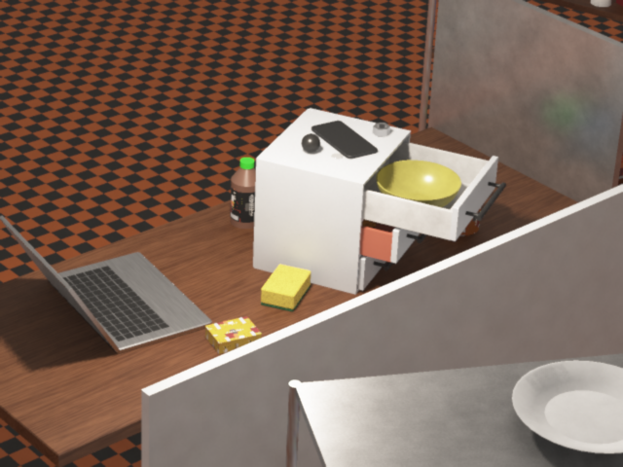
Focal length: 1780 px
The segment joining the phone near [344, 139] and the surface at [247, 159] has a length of 0.8 ft.
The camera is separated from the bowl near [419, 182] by 12.0 ft.
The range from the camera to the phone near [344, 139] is 12.0 ft.
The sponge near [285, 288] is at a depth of 11.7 ft.
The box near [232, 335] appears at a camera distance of 11.3 ft.
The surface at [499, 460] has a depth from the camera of 8.1 ft.
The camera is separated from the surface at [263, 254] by 12.1 ft.
